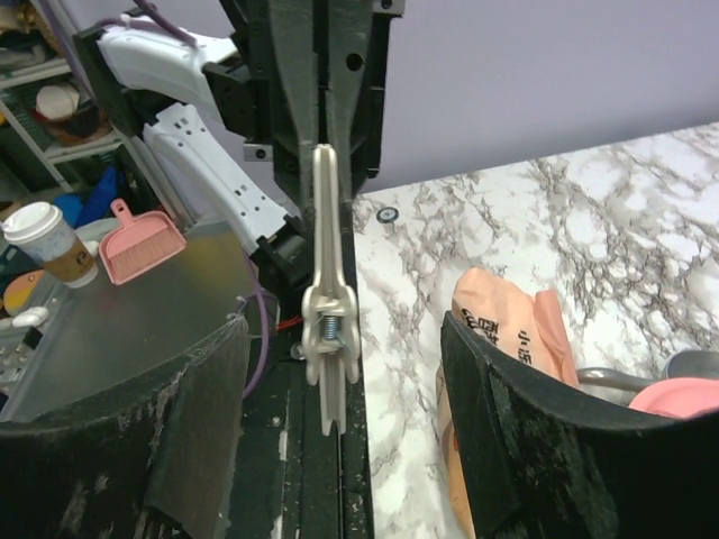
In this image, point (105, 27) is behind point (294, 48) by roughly 9.4 in.
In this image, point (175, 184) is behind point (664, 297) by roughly 10.4 in.
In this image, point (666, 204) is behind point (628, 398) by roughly 7.2 in.
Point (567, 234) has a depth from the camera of 26.0 in.
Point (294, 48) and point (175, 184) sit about 27.3 in from each other.
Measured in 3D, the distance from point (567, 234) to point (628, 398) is 10.6 in.
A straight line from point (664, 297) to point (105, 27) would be 27.9 in long.
